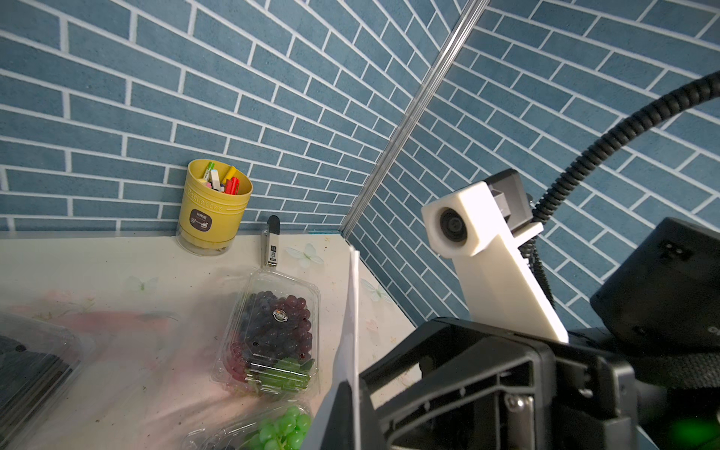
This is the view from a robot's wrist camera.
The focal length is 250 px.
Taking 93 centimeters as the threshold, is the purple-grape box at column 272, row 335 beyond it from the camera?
no
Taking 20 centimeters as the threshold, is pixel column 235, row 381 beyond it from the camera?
yes
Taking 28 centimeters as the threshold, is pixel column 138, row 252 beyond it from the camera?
yes
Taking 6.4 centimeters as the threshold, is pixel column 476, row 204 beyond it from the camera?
yes
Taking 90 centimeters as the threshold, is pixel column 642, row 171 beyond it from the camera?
no
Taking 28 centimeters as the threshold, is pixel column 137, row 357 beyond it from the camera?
yes
